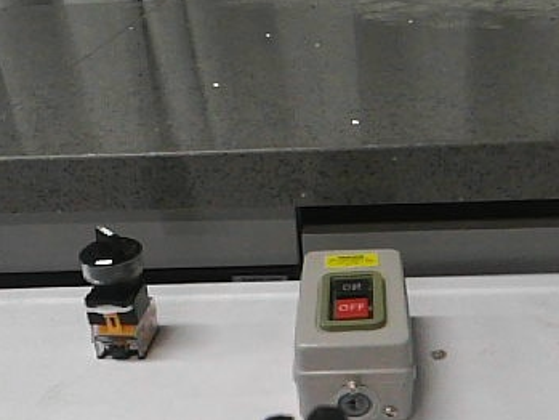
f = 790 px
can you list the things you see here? there's a black rotary switch, a grey box with push buttons, a white surface and a speckled grey slab behind them.
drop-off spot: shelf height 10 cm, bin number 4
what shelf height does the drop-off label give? the label gives a shelf height of 10 cm.
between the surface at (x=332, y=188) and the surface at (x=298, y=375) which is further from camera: surface at (x=332, y=188)
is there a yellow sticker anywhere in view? yes, there's one
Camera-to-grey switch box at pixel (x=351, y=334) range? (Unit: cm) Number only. 37.6
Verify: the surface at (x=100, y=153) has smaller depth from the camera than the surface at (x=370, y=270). No.
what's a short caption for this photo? two electrical switches on a white surface
